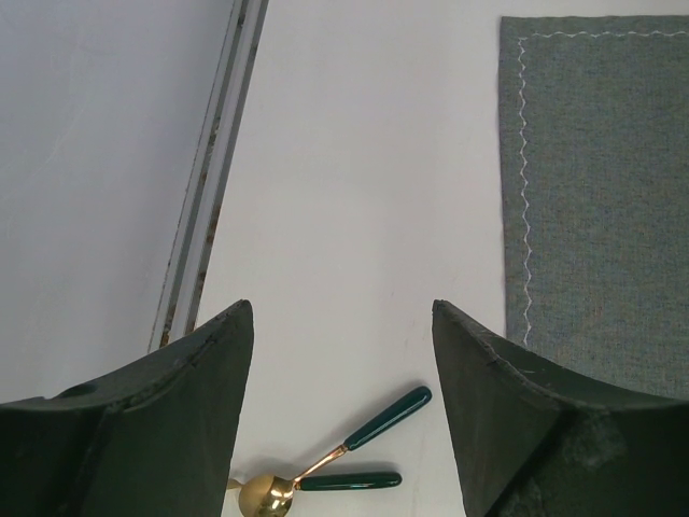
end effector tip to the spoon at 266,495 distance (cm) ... 27.9
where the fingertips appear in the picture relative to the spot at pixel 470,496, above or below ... above
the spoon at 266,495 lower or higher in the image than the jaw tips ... lower
